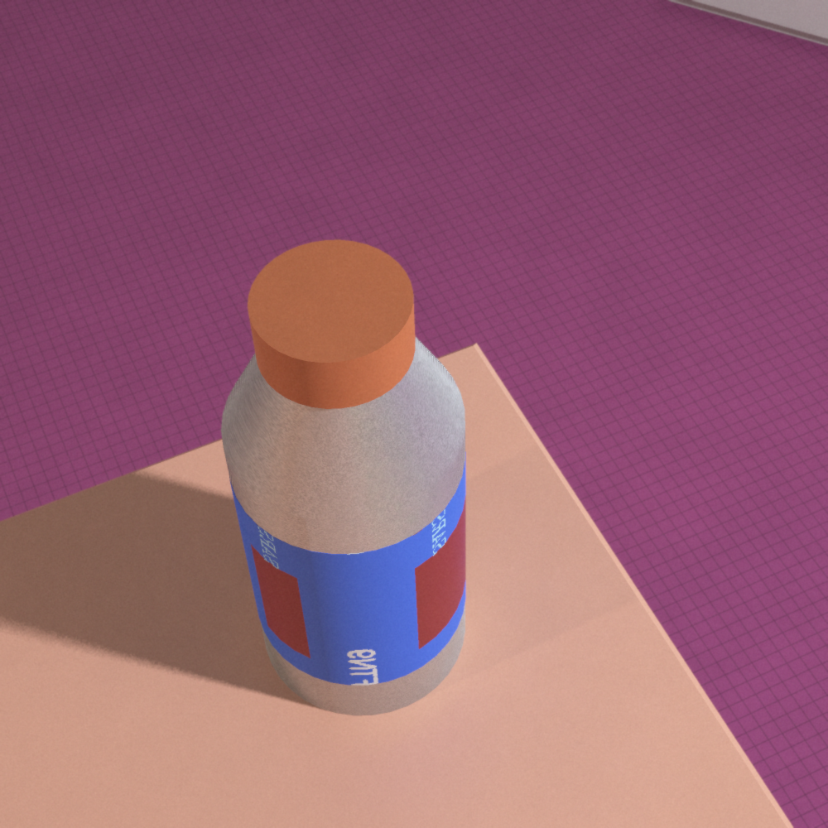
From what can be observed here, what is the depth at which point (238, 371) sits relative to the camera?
140.1cm

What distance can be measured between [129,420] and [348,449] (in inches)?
44.12

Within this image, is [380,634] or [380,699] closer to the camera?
[380,634]

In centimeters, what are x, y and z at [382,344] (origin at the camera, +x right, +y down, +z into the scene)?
(-0.6, -1.2, 26.2)

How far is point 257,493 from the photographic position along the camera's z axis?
28.6 centimetres

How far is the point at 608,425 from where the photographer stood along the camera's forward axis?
4.429 feet

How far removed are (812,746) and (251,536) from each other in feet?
3.093

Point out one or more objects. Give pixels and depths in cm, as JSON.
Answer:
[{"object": "bottle", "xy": [349, 482], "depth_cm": 27.9}]

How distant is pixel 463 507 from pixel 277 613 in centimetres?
4.7

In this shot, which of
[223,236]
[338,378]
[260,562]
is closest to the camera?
[338,378]

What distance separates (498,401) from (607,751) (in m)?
0.104

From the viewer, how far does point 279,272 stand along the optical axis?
0.898ft

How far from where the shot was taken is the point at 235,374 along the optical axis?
55.07 inches

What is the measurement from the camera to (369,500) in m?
0.281

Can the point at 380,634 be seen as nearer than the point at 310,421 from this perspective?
No

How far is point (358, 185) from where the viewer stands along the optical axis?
5.092 feet

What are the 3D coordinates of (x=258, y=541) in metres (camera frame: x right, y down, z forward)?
(-0.031, 0.026, 0.302)

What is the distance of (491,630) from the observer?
358mm
